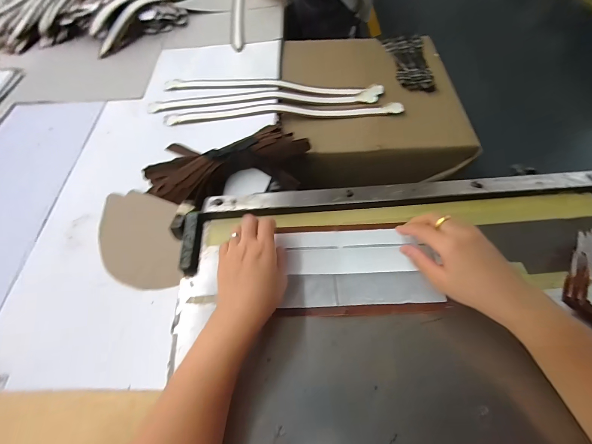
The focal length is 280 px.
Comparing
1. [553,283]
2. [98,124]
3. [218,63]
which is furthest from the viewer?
[218,63]

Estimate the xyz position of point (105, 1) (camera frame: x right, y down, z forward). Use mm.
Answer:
(-562, -651, 837)

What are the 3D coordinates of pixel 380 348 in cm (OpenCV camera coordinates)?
(9.0, 13.5, 30.2)

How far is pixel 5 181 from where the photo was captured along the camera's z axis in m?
0.601

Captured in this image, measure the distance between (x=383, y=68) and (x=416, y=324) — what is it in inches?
28.12

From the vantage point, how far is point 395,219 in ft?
1.205

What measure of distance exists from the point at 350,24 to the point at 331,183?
825 mm

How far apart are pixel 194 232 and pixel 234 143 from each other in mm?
279

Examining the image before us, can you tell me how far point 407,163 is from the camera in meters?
0.649

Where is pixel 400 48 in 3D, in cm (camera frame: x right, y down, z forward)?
(30.3, -50.6, 82.5)

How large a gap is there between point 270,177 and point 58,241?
42.0 cm

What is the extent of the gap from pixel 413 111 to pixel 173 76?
63.9 cm

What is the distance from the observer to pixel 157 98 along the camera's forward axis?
72.6 centimetres

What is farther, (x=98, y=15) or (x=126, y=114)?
(x=98, y=15)

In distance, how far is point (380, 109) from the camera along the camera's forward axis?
2.287ft

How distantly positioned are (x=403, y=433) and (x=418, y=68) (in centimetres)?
83.6

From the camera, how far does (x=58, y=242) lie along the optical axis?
0.532 meters

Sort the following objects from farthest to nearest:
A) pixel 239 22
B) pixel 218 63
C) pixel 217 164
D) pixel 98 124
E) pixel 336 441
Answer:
pixel 239 22
pixel 218 63
pixel 98 124
pixel 217 164
pixel 336 441

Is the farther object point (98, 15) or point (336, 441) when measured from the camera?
point (98, 15)

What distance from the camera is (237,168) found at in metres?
0.583

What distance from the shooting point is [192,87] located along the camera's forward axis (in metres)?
0.756

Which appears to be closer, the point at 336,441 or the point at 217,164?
the point at 336,441

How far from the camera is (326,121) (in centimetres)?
68.7
